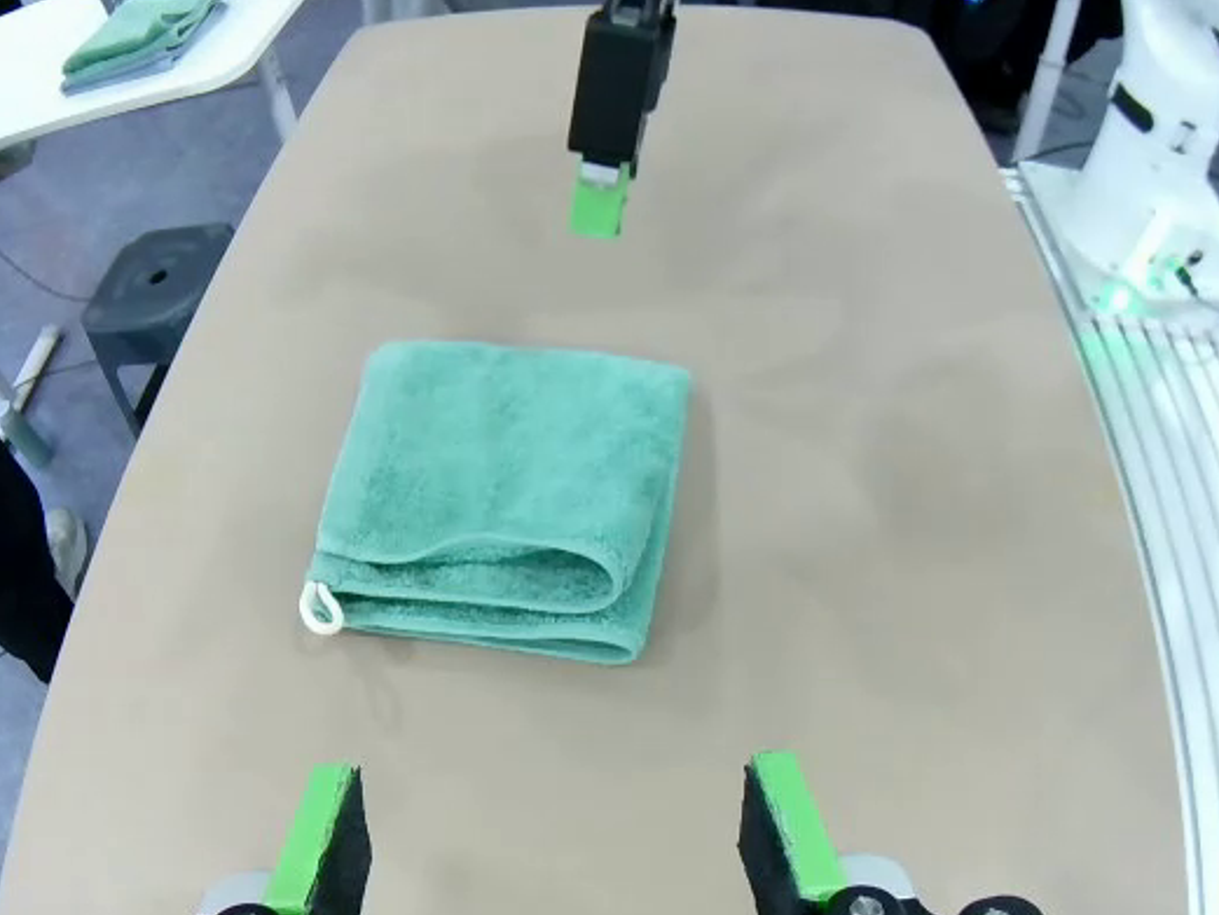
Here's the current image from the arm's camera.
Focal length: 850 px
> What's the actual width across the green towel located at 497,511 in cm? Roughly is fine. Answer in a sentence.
I'd estimate 18 cm.
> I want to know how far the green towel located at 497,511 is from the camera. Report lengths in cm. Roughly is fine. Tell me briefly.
Roughly 43 cm.
